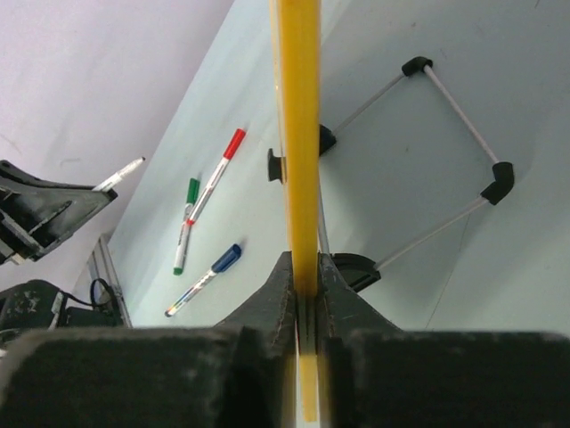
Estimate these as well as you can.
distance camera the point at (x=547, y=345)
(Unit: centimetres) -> Maybe 3.3 cm.
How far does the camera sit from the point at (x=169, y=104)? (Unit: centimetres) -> The depth is 81.2 cm.
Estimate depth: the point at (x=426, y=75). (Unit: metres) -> The point at (x=426, y=75) sits about 0.296 m away.
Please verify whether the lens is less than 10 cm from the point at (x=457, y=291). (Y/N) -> N
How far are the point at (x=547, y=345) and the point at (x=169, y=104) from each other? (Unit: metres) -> Roughly 0.856 m.
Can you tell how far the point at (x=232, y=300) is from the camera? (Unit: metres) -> About 0.386 m from the camera.
